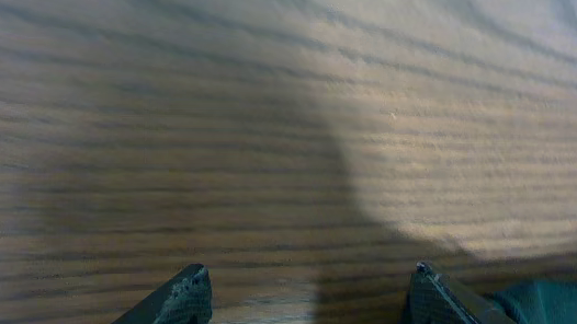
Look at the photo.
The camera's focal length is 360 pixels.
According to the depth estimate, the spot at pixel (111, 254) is 10.6 cm from the camera.
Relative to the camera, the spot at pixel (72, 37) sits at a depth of 11.2 cm.
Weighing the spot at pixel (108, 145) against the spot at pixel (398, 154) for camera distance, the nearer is the spot at pixel (108, 145).
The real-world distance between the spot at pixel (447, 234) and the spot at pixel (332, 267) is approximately 5.1 cm.
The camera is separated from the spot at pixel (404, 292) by 13.0 cm.
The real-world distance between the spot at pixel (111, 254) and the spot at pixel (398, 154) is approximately 10.4 cm.
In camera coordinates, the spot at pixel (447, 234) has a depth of 13.9 cm.
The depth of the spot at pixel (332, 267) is 12.4 cm.
